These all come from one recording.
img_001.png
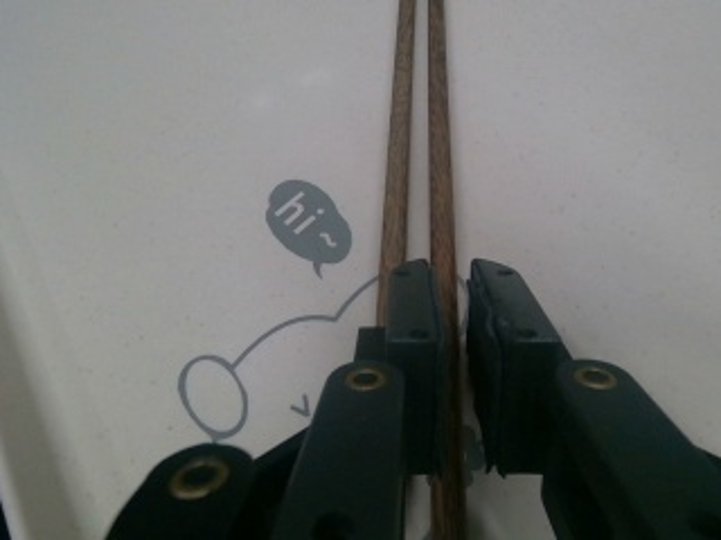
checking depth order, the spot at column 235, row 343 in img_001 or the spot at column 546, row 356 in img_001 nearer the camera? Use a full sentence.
Weighing the spot at column 235, row 343 in img_001 against the spot at column 546, row 356 in img_001 for camera distance, the nearer is the spot at column 546, row 356 in img_001.
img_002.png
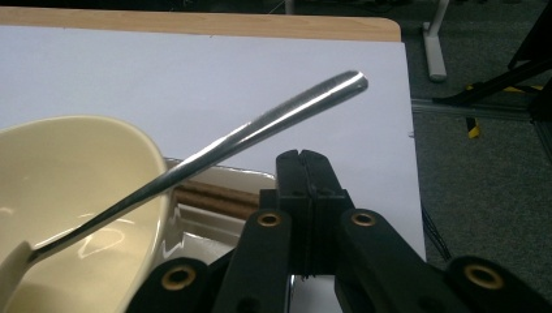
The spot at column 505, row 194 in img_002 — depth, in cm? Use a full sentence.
The camera is separated from the spot at column 505, row 194 in img_002 by 88.8 centimeters.
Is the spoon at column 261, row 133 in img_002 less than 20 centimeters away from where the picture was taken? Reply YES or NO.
YES
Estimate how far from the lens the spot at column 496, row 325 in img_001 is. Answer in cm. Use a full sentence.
The spot at column 496, row 325 in img_001 lies at roughly 7.7 centimeters from the camera.
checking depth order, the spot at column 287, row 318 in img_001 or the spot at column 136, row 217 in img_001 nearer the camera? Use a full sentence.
Between the spot at column 287, row 318 in img_001 and the spot at column 136, row 217 in img_001, the one that comes first in depth is the spot at column 287, row 318 in img_001.
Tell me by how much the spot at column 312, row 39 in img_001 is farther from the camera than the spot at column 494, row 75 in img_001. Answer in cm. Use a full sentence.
Relative to the spot at column 494, row 75 in img_001, the spot at column 312, row 39 in img_001 is further back by 2.3 centimeters.
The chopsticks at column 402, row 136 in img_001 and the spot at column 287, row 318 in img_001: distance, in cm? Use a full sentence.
The actual distance between the chopsticks at column 402, row 136 in img_001 and the spot at column 287, row 318 in img_001 is close to 6.4 centimeters.
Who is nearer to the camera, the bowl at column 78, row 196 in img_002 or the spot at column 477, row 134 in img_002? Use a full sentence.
Weighing the bowl at column 78, row 196 in img_002 against the spot at column 477, row 134 in img_002 for camera distance, the nearer is the bowl at column 78, row 196 in img_002.
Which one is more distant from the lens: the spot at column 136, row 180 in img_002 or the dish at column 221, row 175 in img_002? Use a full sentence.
Of the spot at column 136, row 180 in img_002 and the dish at column 221, row 175 in img_002, the more distant from the viewpoint is the dish at column 221, row 175 in img_002.
